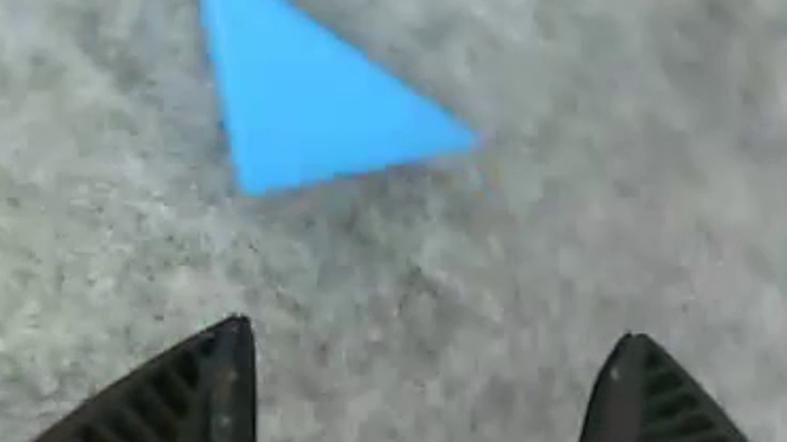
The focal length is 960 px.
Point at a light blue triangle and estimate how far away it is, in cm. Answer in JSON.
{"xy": [300, 94], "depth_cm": 12.9}
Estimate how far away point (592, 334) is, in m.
0.162
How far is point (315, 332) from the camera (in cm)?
15.0
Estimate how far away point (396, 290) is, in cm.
15.1
